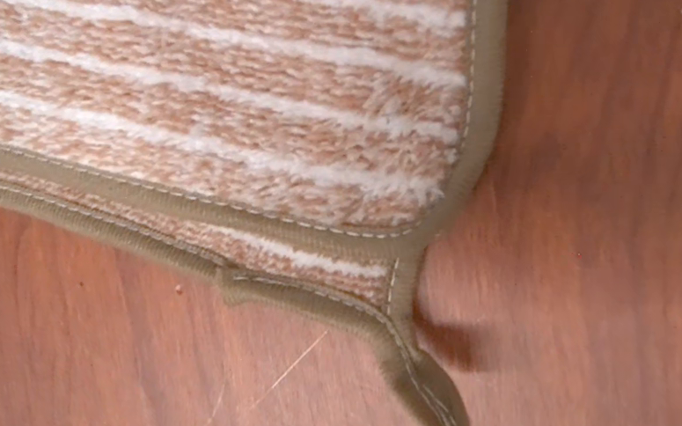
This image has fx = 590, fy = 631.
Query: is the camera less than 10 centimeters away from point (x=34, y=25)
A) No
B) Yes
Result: A
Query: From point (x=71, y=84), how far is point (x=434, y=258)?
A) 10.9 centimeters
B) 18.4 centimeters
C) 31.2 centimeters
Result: A
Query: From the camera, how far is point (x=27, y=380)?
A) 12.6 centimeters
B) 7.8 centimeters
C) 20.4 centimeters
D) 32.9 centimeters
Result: C
